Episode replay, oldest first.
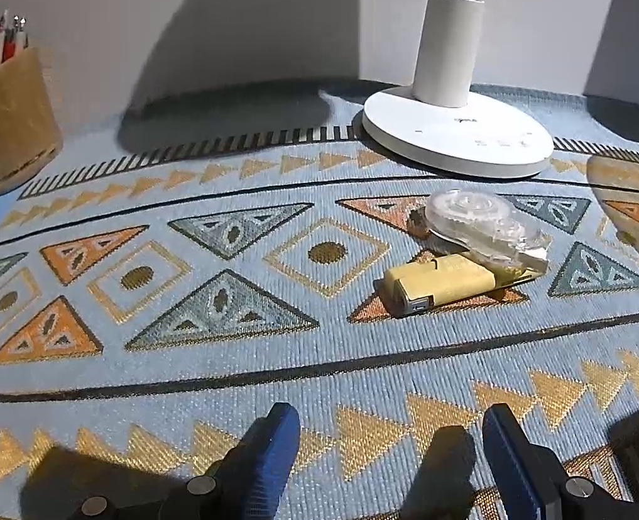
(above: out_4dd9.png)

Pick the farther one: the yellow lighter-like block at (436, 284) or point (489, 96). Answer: point (489, 96)
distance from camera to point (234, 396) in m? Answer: about 0.134 meters
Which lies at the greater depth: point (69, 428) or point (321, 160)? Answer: point (321, 160)
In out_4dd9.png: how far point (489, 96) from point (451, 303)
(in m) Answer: about 0.300 meters
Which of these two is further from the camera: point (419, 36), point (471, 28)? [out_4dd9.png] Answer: point (419, 36)
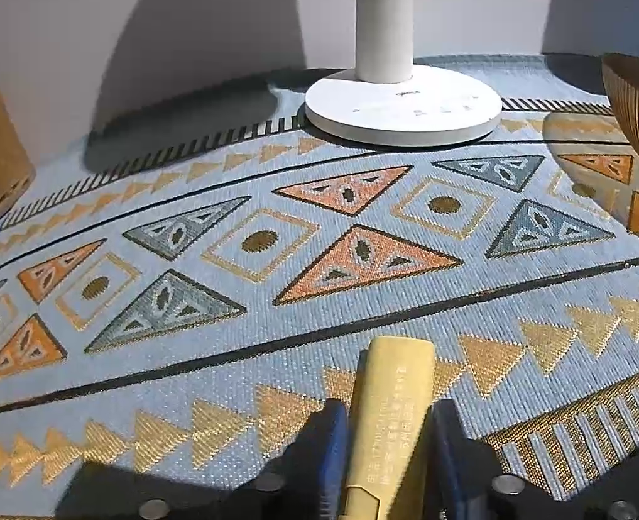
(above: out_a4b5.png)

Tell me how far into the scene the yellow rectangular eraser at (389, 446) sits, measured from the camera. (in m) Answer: about 0.103 meters
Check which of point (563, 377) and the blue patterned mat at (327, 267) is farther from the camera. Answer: the blue patterned mat at (327, 267)
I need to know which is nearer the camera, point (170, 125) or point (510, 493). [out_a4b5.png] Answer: point (510, 493)
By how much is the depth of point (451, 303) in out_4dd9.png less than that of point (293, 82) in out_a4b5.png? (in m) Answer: 0.194 meters
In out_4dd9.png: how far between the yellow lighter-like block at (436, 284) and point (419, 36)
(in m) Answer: about 0.289 meters
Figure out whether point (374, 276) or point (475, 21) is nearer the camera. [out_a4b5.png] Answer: point (374, 276)
